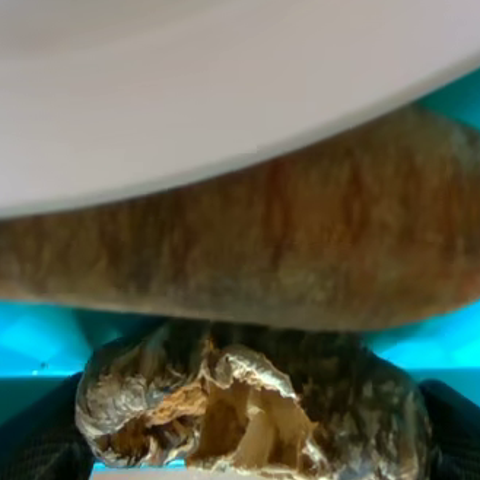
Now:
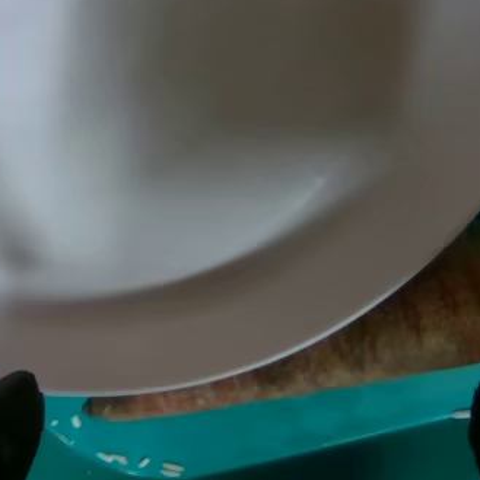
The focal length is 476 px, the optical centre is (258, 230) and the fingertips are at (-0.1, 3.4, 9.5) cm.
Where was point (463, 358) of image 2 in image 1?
[325, 316]
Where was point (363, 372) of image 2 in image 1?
[142, 294]
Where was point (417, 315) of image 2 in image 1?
[289, 224]
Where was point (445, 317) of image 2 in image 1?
[336, 240]
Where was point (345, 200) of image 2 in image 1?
out of view
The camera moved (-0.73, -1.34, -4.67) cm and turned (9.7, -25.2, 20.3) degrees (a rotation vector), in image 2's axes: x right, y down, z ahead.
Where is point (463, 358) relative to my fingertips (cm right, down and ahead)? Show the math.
In image 1: (325, 316)
Lens distortion: small
With the camera's turn undone = (325, 316) rotated by (-9.7, 25.2, -20.3) degrees = (627, 349)
Shift in x = 627 - 463 = 164 px
Pixels from centre = 627 - 258 = 369 px
Depth = (focal length · move right - pixels from centre · move ahead) / shift = (476 · (-0.73) - 369 · (-4.67)) / 164 = (-347.48 - (-1723.23)) / 164 = 1375.75 / 164 = 8.4 cm
Right of the camera = (x - centre x) · depth / focal length = (463 - 258) · 8.4 / 476 = 3.6 cm
Down from the camera = (y - centre y) · depth / focal length = (358 - 230) · 8.4 / 476 = 2.3 cm
From the fingertips = (right, down, depth) - fingertips = (3.6, 2.3, 8.4) - (-0.1, 3.4, 9.5) = (3.7, -1.1, -1.1) cm
Would closing now pinch that exact spot? maybe
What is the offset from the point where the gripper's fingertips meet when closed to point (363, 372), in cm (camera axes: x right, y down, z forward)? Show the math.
In image 1: (142, 294)
Lens distortion: small
With the camera's turn undone = (142, 294) rotated by (-9.7, 25.2, -20.3) degrees = (397, 379)
Shift in x = 397 - 363 = 34 px
Pixels from centre = 397 - 258 = 139 px
Depth = (focal length · move right - pixels from centre · move ahead) / shift = (476 · (-0.73) - 139 · (-4.67)) / 34 = (-347.48 - (-649.13)) / 34 = 301.65 / 34 = 8.9 cm
Right of the camera = (x - centre x) · depth / focal length = (363 - 258) · 8.9 / 476 = 2.0 cm
Down from the camera = (y - centre y) · depth / focal length = (372 - 230) · 8.9 / 476 = 2.7 cm
From the fingertips = (right, down, depth) - fingertips = (2.0, 2.7, 8.9) - (-0.1, 3.4, 9.5) = (2.1, -0.7, -0.6) cm
Would closing now pinch that exact spot? maybe
